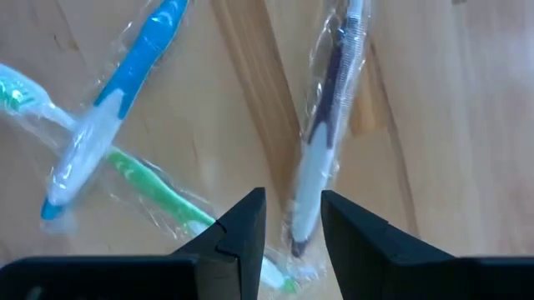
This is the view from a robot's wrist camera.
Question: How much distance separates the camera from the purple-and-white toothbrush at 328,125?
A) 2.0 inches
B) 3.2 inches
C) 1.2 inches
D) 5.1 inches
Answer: D

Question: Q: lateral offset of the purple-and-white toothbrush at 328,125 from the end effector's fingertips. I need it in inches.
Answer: right by 0.7 inches

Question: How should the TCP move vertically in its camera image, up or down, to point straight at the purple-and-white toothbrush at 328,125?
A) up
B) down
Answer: A

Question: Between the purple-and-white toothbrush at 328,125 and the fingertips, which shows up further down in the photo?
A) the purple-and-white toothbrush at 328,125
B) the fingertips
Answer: B

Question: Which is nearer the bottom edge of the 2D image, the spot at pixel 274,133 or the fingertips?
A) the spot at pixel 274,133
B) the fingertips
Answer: B

